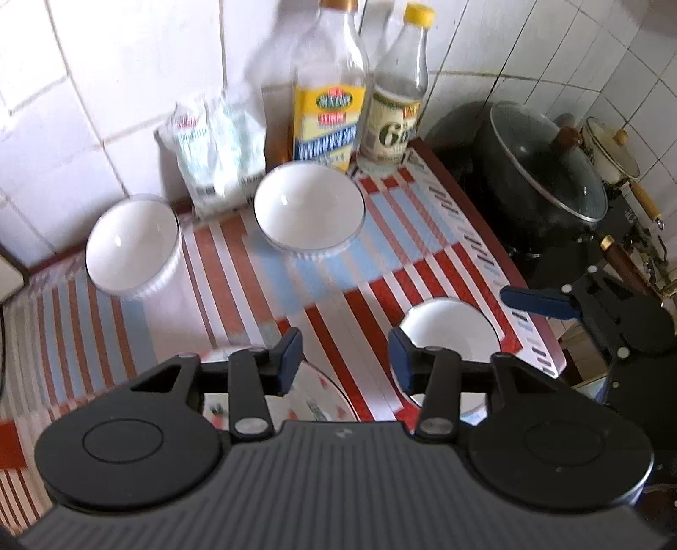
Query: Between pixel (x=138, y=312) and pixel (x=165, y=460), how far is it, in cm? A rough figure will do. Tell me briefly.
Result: Roughly 33 cm in a straight line.
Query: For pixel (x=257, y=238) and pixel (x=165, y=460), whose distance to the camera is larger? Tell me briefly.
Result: It's pixel (x=257, y=238).
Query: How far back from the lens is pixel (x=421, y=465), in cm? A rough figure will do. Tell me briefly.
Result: I'd say 5 cm.
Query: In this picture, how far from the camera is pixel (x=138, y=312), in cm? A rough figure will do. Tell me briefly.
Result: Roughly 31 cm from the viewpoint.
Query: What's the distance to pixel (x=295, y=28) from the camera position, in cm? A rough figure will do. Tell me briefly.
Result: I'd say 25 cm.
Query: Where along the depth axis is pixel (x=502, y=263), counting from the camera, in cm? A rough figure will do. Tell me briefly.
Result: The depth is 41 cm.
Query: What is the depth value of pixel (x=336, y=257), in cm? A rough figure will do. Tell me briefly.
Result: I'd say 38 cm.
